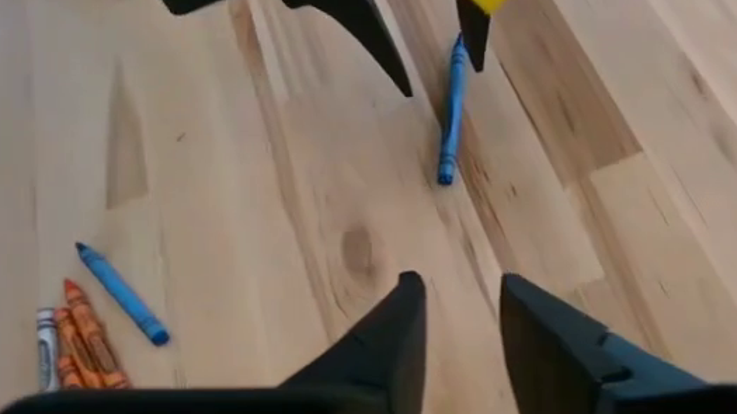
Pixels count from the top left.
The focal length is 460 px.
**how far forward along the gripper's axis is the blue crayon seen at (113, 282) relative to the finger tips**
13.4 cm ahead.

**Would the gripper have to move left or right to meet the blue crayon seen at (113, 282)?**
The answer is left.

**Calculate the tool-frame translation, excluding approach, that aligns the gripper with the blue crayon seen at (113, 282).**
Go 19.2 cm to the left and 7.3 cm down.

